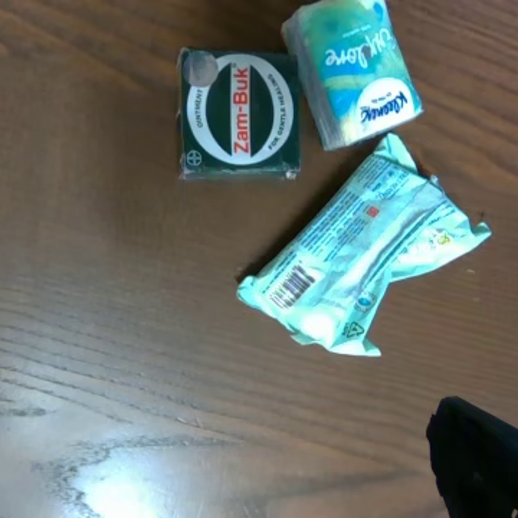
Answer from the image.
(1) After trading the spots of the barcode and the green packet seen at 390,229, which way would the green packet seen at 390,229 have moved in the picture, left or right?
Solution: left
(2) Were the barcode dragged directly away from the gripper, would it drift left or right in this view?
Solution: right
